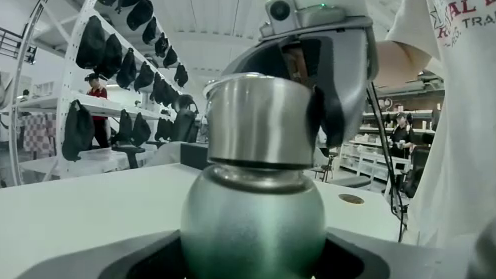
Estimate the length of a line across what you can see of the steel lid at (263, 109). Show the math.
True span ≈ 4.0 cm
Edge pixels: (258, 166), (267, 75)
Span in the image = sqrt((267 - 258)^2 + (166 - 75)^2) = 91 px
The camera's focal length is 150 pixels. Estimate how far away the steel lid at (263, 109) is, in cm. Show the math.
Depth = focal length * true span / span in the image = 150 * 4.0 / 91 = 6.6 cm
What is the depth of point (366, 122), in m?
4.027
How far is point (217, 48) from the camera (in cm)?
297.8
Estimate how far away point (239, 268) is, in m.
0.062
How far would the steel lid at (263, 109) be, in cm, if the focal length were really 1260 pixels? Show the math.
Depth = focal length * true span / span in the image = 1260 * 4.0 / 91 = 55.4 cm
